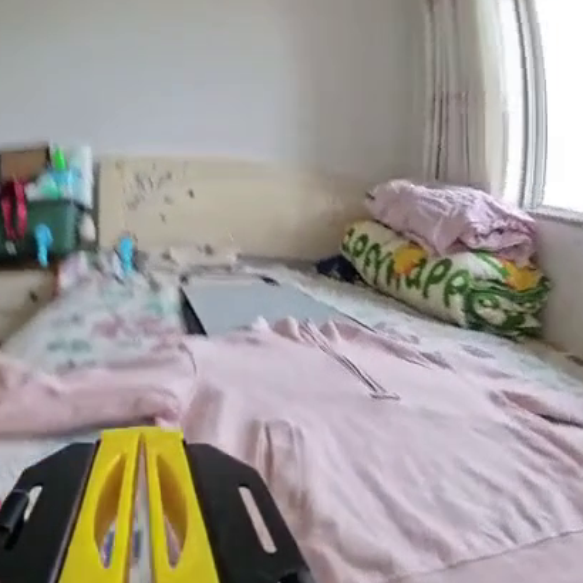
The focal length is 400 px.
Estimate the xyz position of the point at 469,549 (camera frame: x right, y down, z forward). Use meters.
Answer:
(0.299, 0.342, 0.508)

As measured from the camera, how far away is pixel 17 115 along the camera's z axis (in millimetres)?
2990

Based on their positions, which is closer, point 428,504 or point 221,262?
point 428,504

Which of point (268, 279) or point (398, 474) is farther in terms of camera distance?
point (268, 279)

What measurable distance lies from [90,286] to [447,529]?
2.144m

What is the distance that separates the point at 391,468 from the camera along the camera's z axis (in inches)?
27.54

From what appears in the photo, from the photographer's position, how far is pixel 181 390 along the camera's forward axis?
32.57 inches

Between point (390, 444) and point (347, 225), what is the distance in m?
3.427

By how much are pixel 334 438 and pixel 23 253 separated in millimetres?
3035

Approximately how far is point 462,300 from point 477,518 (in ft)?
6.711

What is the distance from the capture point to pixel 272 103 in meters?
3.750

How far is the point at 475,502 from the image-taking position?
63.7cm

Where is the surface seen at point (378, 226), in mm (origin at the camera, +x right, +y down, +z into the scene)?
(728, -543, 3438)

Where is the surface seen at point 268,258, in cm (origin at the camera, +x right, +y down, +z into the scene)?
(-20.8, -30.9, 383.7)

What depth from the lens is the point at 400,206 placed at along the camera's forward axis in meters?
3.099

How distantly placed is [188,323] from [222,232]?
7.459 ft

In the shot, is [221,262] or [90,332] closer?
[90,332]

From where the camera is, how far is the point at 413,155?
411.5cm

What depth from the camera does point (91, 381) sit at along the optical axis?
807mm

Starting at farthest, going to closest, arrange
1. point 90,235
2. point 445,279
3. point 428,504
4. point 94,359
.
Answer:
1. point 90,235
2. point 445,279
3. point 94,359
4. point 428,504

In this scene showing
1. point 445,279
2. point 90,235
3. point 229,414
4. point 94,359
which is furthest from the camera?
point 90,235

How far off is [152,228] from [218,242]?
60.3cm

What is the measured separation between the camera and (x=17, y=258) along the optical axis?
2700 mm
